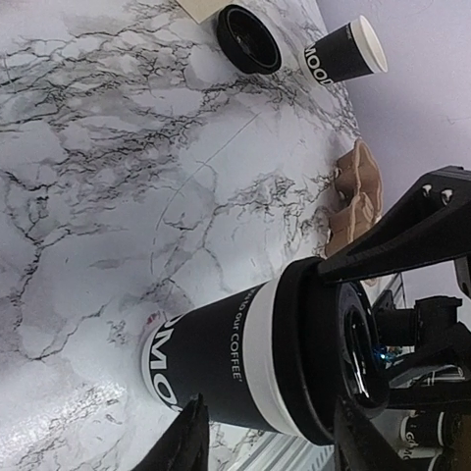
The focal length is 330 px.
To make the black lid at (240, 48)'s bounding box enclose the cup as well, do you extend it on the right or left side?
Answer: right
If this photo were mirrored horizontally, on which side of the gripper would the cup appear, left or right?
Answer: left
